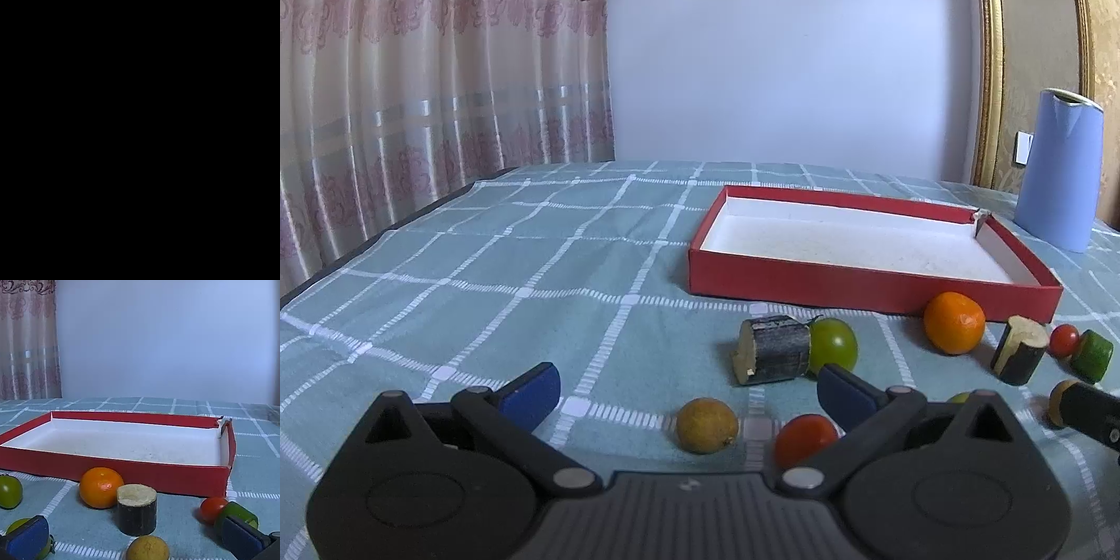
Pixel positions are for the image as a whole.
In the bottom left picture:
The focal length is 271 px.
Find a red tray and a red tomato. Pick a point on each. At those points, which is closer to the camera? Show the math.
Red tray: pixel (133, 445), depth ≈ 40.4 cm
Red tomato: pixel (213, 509), depth ≈ 22.2 cm
Compare the depths: 22.2 < 40.4
Closer: red tomato
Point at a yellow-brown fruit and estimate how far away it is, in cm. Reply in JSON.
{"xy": [147, 554], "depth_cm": 17.2}
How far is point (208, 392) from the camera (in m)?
1.140
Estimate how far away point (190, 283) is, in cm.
99.1
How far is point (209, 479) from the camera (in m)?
0.257
